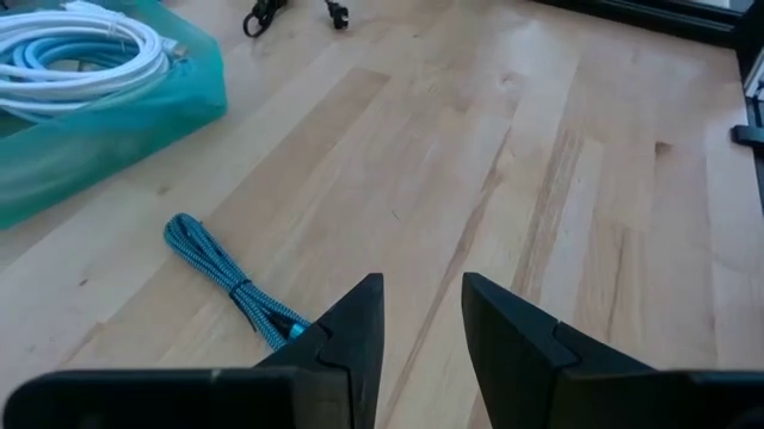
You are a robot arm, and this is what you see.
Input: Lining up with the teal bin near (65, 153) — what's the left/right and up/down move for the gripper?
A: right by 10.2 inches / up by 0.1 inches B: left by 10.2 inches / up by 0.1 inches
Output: B
